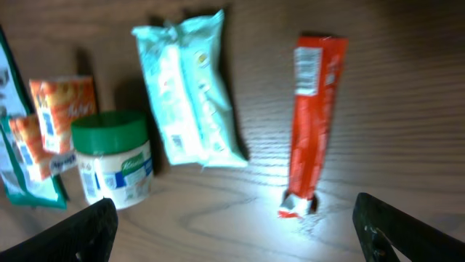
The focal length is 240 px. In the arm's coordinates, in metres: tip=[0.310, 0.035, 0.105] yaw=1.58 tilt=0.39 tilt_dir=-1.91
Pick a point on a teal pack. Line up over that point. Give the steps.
Teal pack: pixel (178, 47)
Going straight down, the gripper lands at: (280, 132)
Error right in the image ≈ -0.076 m
Error up in the image ≈ 0.069 m
Image right, in the arm's axes = (cos(yaw), sin(yaw)) = (cos(1.58), sin(1.58)) = (-0.009, 1.000)
Image up, in the arm's axes = (-sin(yaw), cos(yaw)) = (-1.000, -0.009)
Move = error right × image right + error up × image up = -0.076 × (-0.009, 1.000) + 0.069 × (-1.000, -0.009) = (-0.068, -0.077) m
Goal = tip + move = (0.310, 0.035) + (-0.068, -0.077) = (0.242, -0.042) m
Distance to move = √((-0.068)² + (-0.077)²) = 0.103 m
Lined up before the move (within 0.02 m)? 0.103 ≥ 0.02, so no
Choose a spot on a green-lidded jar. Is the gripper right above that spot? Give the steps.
Green-lidded jar: pixel (110, 137)
Going straight down, the gripper lands at: (280, 132)
Error right in the image ≈ -0.133 m
Error up in the image ≈ -0.003 m
Image right, in the arm's axes = (cos(yaw), sin(yaw)) = (cos(1.58), sin(1.58)) = (-0.009, 1.000)
Image up, in the arm's axes = (-sin(yaw), cos(yaw)) = (-1.000, -0.009)
Move = error right × image right + error up × image up = -0.133 × (-0.009, 1.000) + (-0.003) × (-1.000, -0.009) = (0.004, -0.133) m
Goal = tip + move = (0.310, 0.035) + (0.004, -0.133) = (0.314, -0.098) m
Distance to move = √(0.004² + (-0.133)²) = 0.133 m
Lined up (within 0.02 m)? 0.133 ≥ 0.02, so no
